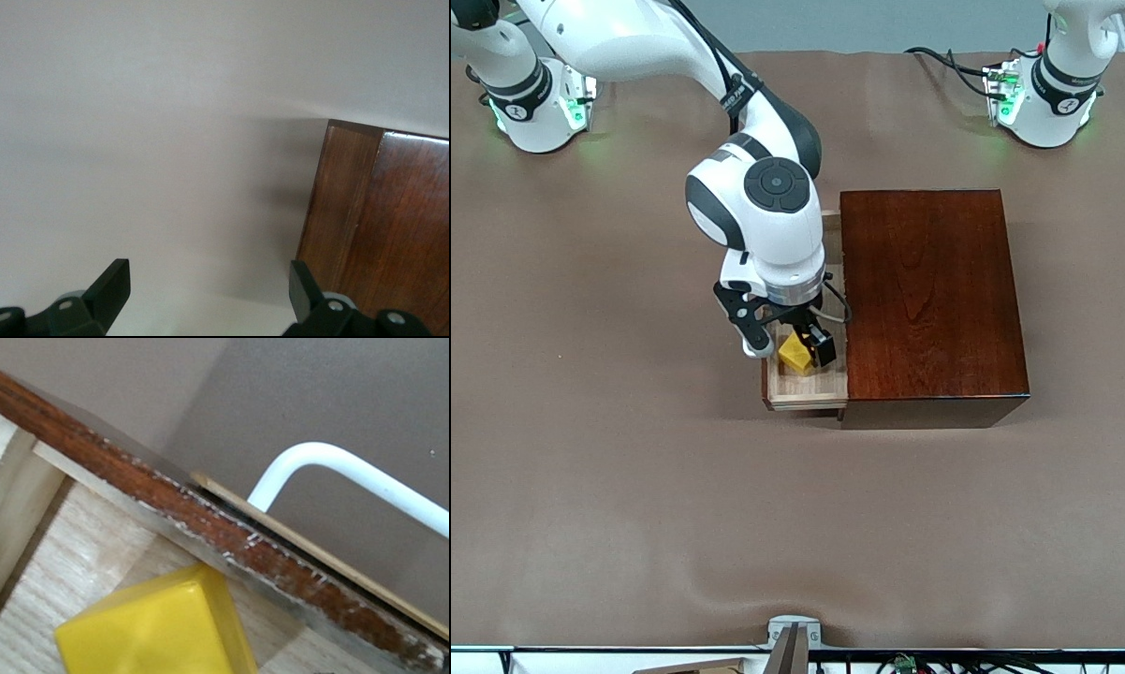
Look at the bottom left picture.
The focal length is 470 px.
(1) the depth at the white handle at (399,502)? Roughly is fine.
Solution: Looks like 14 cm.
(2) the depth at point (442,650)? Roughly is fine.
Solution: Looks like 11 cm.
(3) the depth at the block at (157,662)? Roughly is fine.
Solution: Looks like 14 cm.
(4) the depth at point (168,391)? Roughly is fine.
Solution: Looks like 29 cm.
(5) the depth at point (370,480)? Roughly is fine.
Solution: Looks like 14 cm.
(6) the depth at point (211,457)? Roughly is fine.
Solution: Looks like 29 cm.
